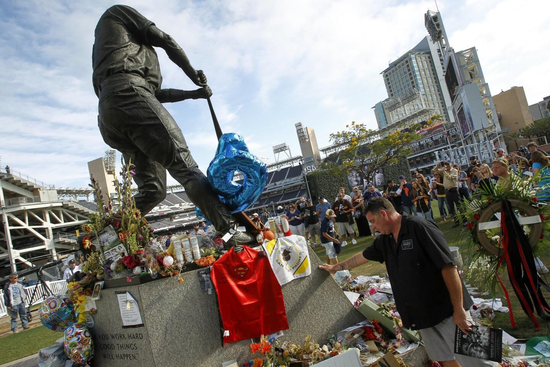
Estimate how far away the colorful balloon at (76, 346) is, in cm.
283.3
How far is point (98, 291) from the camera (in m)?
2.846
